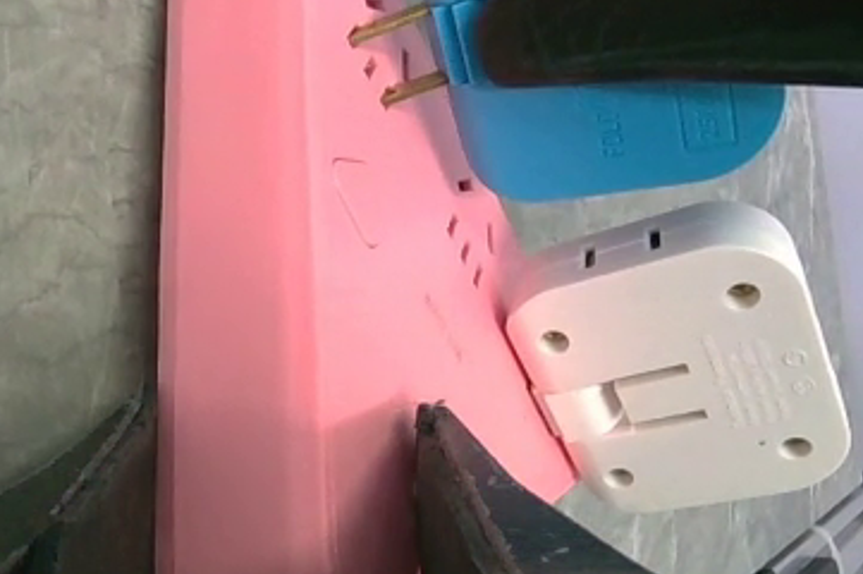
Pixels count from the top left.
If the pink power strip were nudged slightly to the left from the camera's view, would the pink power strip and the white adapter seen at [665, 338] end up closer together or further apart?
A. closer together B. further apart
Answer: B
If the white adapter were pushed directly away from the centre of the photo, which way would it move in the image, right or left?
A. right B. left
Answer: A
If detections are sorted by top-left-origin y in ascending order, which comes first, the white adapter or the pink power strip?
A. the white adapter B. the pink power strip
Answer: B
